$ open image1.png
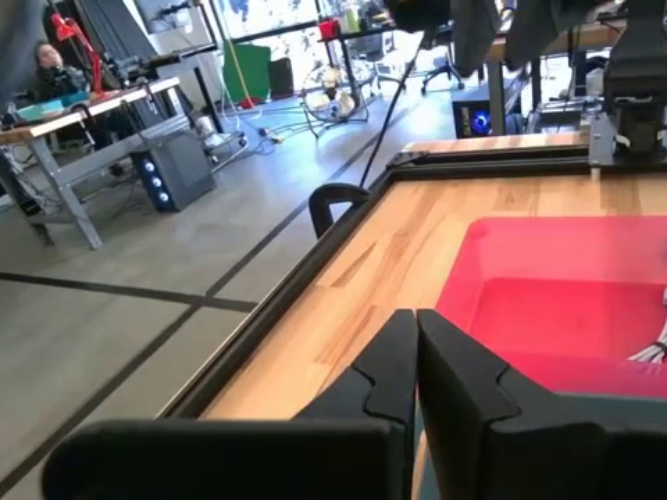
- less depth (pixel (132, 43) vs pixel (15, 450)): Pixel (15, 450)
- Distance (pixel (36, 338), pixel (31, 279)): 0.98 metres
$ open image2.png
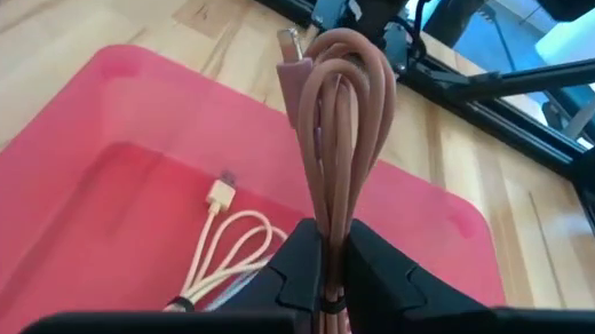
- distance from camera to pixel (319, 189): 0.09 metres
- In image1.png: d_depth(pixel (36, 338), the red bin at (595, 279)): 2.20 metres
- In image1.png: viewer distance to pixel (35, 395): 2.17 metres
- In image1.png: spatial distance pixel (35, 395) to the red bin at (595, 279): 2.46 metres
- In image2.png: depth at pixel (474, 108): 0.48 metres
